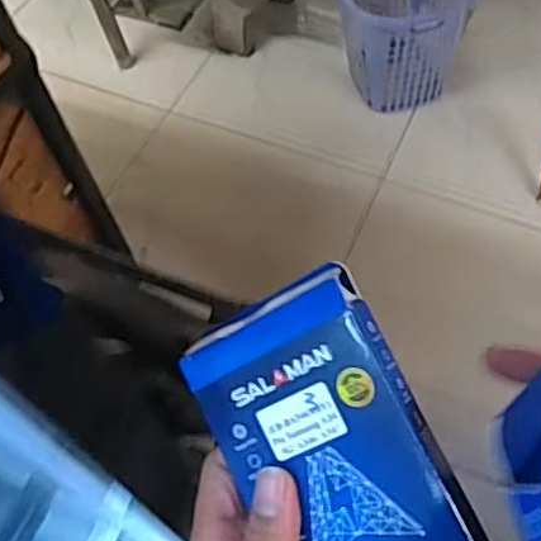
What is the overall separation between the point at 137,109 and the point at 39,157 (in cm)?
59.2

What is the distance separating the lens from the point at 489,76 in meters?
1.94

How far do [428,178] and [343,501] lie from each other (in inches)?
59.43

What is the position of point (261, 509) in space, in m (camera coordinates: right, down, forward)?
(-0.002, 0.095, 0.306)

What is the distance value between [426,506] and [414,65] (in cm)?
151.1

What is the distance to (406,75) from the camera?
1.66 metres

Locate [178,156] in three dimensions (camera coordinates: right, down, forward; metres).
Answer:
(-0.221, -0.282, 1.786)

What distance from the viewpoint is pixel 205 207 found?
1.73 m

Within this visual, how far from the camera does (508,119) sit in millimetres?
1812

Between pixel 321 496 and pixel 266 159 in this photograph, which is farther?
pixel 266 159

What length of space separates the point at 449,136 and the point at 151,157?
0.74 m

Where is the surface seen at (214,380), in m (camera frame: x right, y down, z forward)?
(-0.022, 0.046, 0.320)

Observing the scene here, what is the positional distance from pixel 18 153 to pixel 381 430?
1044 millimetres

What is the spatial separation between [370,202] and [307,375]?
1414 mm

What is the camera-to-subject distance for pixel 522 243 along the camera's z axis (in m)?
1.66

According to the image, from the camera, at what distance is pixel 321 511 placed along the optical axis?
0.999ft

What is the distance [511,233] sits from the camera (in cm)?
167.0

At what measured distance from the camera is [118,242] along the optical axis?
145.6 centimetres

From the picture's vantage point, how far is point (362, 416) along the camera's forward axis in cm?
29.2
